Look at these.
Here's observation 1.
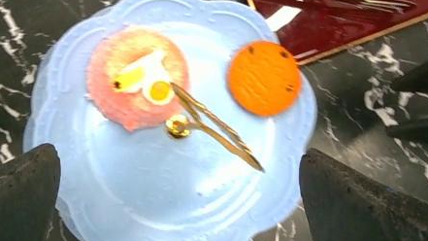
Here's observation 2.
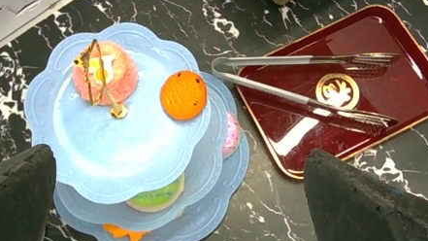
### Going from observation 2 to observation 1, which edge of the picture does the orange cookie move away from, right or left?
left

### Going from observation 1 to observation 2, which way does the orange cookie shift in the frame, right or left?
left

